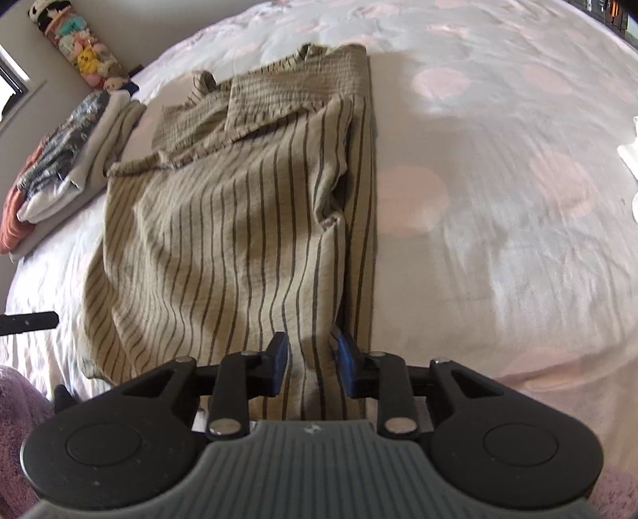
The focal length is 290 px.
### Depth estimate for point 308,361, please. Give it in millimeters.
155

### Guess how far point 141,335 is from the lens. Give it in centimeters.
23.3

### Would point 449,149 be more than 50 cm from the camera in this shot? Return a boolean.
False

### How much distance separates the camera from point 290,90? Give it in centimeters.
29.3

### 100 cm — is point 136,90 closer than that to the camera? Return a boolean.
True

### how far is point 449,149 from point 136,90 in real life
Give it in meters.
0.741

